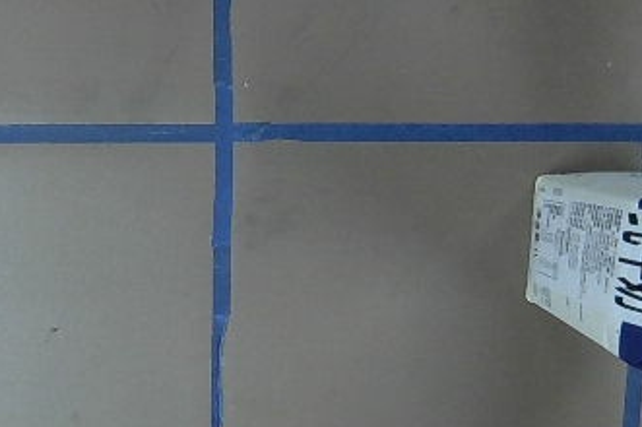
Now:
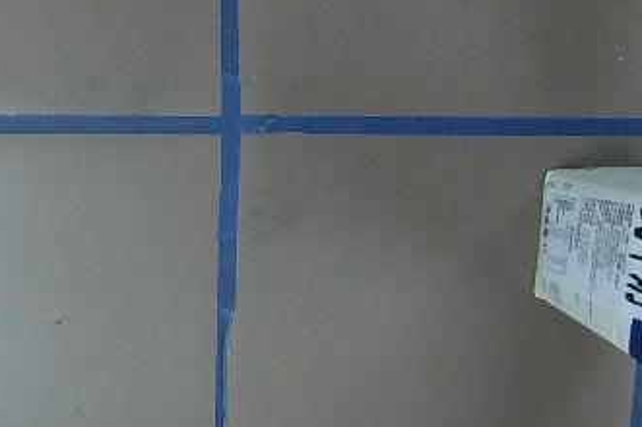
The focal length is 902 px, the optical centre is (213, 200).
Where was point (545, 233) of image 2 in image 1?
[536, 238]
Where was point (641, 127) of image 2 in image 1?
[629, 132]
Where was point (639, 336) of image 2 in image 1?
[628, 339]
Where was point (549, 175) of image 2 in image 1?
[540, 180]
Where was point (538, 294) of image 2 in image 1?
[529, 297]
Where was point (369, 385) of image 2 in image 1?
[363, 389]
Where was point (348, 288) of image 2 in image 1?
[341, 293]
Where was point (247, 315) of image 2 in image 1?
[242, 321]
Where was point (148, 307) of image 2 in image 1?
[143, 314]
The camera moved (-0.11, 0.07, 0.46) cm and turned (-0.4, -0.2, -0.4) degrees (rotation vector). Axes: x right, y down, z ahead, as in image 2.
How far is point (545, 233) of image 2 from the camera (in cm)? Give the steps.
Match in image 1: (536, 238)
Lens distortion: small
Without the rotation = (536, 238) rotated by (0.4, 0.2, 0.4) degrees = (539, 234)
Disparity in x = 539 - 545 = -6 px, too small to triangulate
Depth ≈ 49.2 cm
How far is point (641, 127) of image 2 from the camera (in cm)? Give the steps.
Match in image 1: (629, 132)
Lens distortion: small
Without the rotation = (629, 132) rotated by (0.4, 0.2, 0.4) degrees = (634, 128)
Disparity in x = 634 - 641 = -7 px, too small to triangulate
Depth ≈ 49.4 cm
